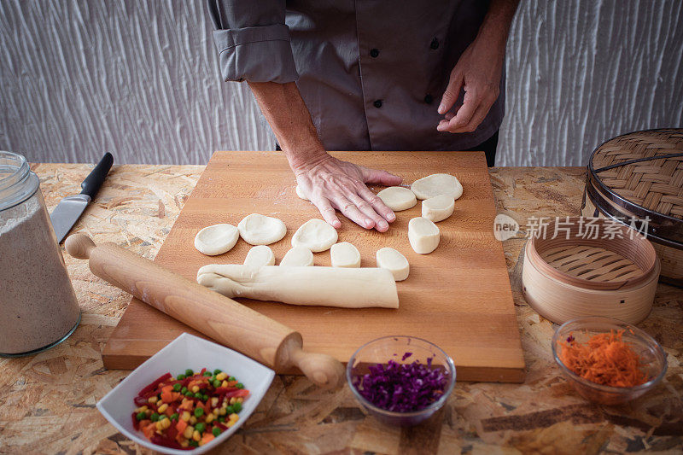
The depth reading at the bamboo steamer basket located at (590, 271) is 0.975 meters.
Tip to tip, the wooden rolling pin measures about 0.409 meters.
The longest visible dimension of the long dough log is 0.282 meters.
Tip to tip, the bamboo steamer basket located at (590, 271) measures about 0.187 meters.
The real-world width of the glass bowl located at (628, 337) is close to 0.147 meters.
